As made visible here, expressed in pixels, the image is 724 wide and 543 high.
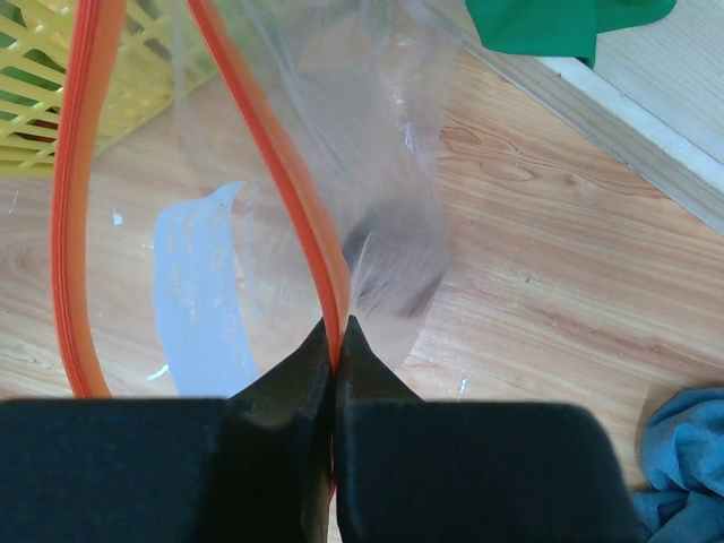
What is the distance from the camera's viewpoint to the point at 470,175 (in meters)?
0.36

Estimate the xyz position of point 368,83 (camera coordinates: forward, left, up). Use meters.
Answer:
(0.355, -0.008, 0.150)

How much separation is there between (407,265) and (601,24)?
0.24m

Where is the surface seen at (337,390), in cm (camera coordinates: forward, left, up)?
(8.8, 0.4, -2.4)

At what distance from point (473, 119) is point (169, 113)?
0.26 m

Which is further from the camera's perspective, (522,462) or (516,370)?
(516,370)

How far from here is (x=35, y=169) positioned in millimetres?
322

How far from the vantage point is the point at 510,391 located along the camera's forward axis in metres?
0.38

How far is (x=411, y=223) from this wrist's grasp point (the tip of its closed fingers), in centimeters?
23.5

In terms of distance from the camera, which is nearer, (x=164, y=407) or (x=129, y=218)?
(x=164, y=407)

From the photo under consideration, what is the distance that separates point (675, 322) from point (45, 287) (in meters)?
0.54

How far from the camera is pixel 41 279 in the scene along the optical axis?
1.263 feet

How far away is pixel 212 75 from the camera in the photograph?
0.35m

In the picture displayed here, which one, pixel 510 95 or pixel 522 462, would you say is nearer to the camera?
pixel 522 462

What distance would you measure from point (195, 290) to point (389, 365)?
18.0 centimetres

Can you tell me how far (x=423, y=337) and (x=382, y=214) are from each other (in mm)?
110

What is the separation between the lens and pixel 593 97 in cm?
30.6

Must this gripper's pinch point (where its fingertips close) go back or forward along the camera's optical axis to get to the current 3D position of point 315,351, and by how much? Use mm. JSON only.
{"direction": "back", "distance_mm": 40}

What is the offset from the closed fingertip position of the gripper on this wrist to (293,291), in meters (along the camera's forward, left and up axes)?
(0.222, 0.048, 0.001)

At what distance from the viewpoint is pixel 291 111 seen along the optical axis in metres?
0.35

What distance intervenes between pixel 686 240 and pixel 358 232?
10.72 inches

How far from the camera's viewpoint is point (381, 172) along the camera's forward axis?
369 mm

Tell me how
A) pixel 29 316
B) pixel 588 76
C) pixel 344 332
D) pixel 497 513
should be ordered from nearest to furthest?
pixel 497 513, pixel 344 332, pixel 588 76, pixel 29 316

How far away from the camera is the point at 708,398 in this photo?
353 mm

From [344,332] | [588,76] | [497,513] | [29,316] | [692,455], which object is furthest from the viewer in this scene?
[29,316]

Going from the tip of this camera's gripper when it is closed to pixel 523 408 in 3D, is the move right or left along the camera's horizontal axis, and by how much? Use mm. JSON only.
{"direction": "right", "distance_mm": 19}

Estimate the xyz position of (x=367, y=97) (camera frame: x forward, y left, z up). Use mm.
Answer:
(358, -7, 139)
